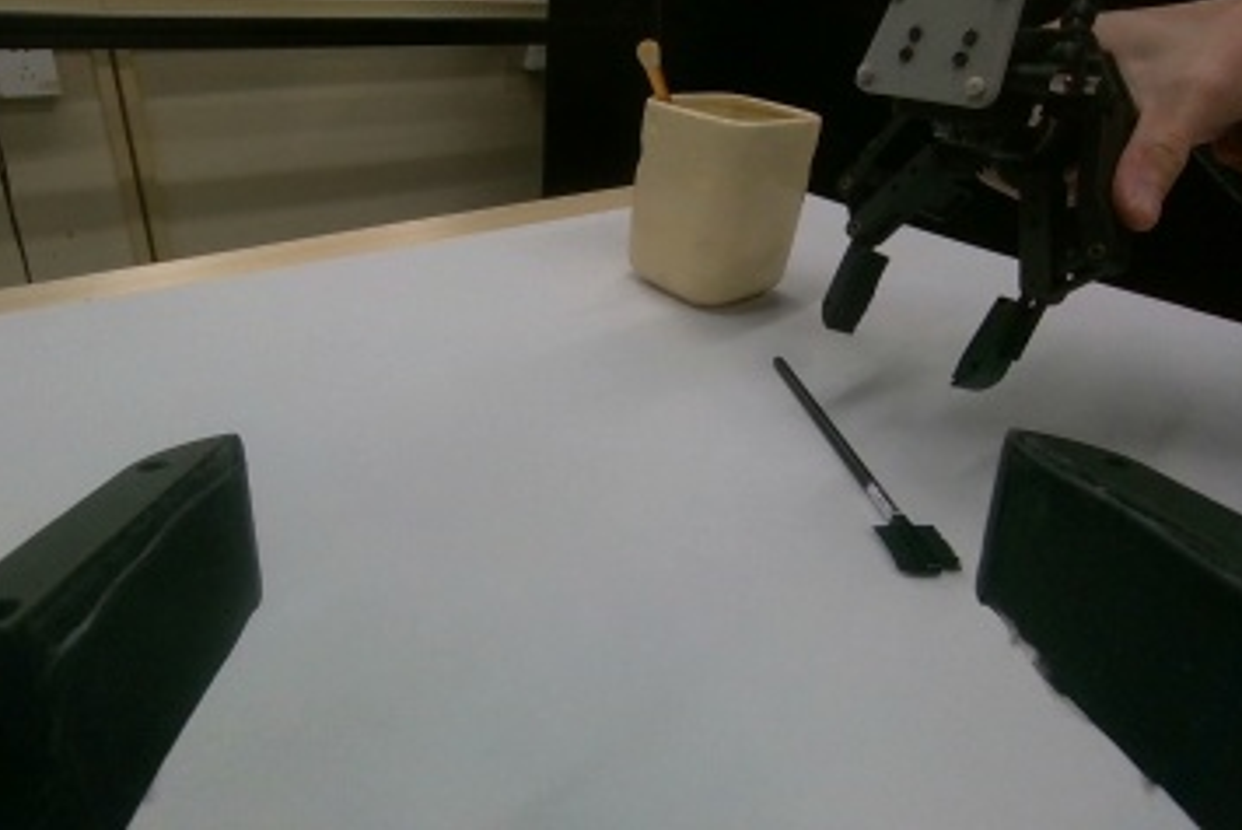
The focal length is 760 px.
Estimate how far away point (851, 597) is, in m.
0.26
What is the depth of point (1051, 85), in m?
0.27
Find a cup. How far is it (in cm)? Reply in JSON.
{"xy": [725, 141], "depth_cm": 40.7}
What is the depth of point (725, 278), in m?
0.45
